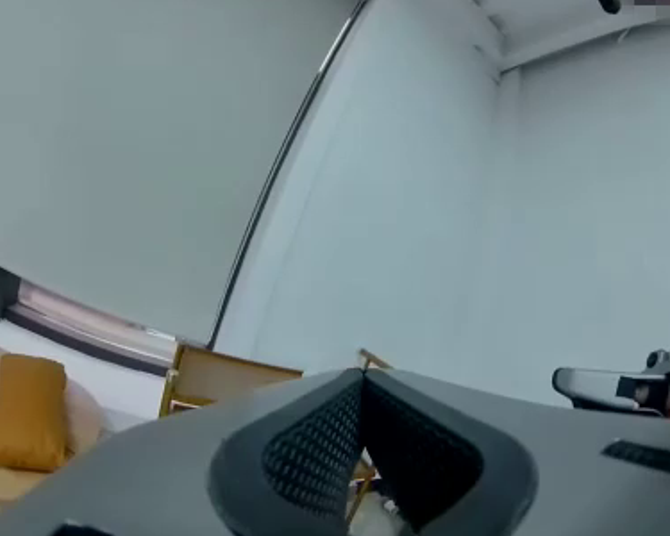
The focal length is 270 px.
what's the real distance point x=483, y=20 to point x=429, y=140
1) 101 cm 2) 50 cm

1

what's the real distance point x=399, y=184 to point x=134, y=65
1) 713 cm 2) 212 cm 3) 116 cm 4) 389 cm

3

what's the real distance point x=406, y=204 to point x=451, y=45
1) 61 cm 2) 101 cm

2

